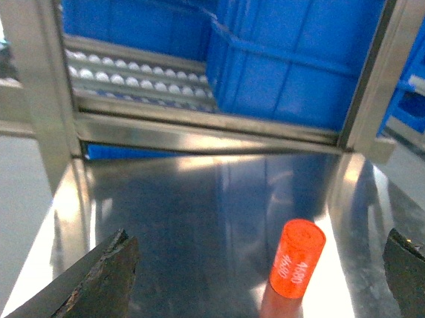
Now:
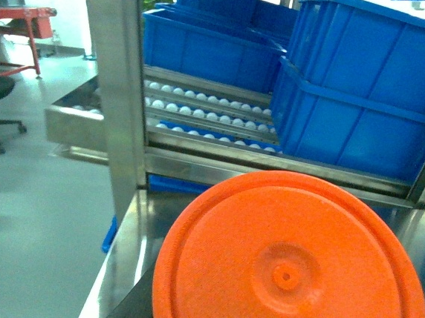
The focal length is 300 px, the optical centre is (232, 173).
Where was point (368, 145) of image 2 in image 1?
[299, 99]
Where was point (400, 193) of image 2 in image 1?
[331, 141]
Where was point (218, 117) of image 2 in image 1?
[154, 85]
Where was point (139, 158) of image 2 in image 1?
[69, 124]
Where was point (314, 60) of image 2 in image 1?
[241, 16]
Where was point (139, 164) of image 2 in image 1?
[70, 130]
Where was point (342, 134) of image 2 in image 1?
[274, 90]
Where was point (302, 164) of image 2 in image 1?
[240, 120]
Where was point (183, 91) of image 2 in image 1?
[114, 62]
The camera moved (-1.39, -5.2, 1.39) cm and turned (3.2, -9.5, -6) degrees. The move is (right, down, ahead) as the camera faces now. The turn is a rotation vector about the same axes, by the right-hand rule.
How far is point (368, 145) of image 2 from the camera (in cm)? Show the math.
Same point in image 1: (299, 99)
Lens distortion: small
Without the rotation = (299, 99) rotated by (-3.2, 9.5, 6) degrees = (360, 123)
Disparity in y = 123 − 145 = -22 px
Pixels from centre = 123 − 173 = -50 px
Depth = (focal length × move down − pixels from centre × move ahead) / disparity = (300 × (-5.2) − (-50) × 1.39) / (-22) = (-1560 − (-69.5)) / (-22) = -1490.5 / (-22) = 67.8 cm
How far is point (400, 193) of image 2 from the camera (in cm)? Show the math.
Same point in image 1: (331, 141)
Lens distortion: small
Without the rotation = (331, 141) rotated by (-3.2, 9.5, 6) degrees = (392, 170)
Disparity in y = 170 − 193 = -23 px
Pixels from centre = 170 − 173 = -3 px
Depth = (focal length × move down − pixels from centre × move ahead) / disparity = (300 × (-5.2) − (-3) × 1.39) / (-23) = (-1560 − (-4.17)) / (-23) = -1555.83 / (-23) = 67.6 cm
